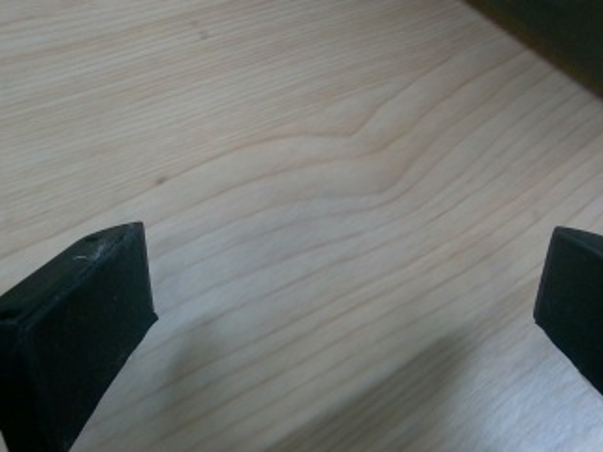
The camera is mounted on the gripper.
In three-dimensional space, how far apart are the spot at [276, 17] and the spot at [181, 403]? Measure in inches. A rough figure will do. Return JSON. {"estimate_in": 6}
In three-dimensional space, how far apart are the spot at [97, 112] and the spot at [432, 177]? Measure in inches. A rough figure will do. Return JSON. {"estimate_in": 5}
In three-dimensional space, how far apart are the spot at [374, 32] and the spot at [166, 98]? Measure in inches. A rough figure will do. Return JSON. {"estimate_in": 3}
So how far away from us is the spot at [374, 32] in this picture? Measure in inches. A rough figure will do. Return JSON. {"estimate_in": 7}
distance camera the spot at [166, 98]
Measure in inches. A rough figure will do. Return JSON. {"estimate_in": 6}
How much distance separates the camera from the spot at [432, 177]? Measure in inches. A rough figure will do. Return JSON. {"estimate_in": 5}
